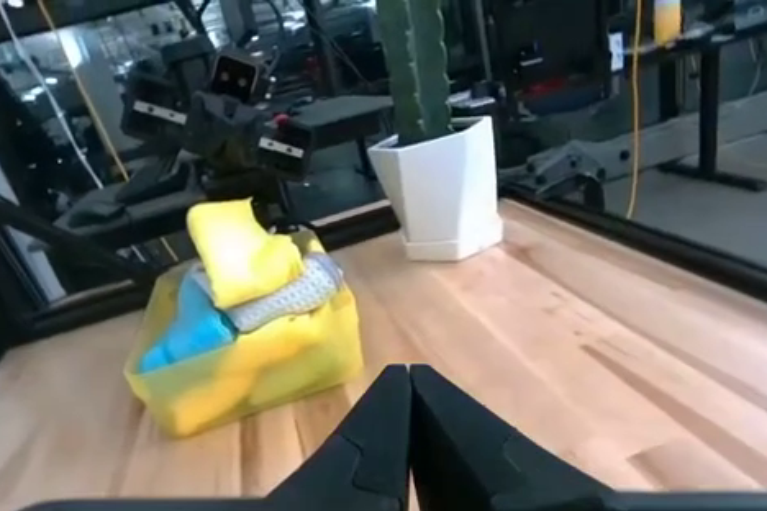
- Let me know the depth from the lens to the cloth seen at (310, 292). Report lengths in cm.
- 44.5 cm
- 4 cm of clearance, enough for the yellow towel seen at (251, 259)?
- No
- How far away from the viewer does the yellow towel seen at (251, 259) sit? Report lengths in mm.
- 437 mm
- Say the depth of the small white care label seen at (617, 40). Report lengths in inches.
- 109.7 in
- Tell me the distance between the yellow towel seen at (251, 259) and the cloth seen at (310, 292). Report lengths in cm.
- 5.5 cm
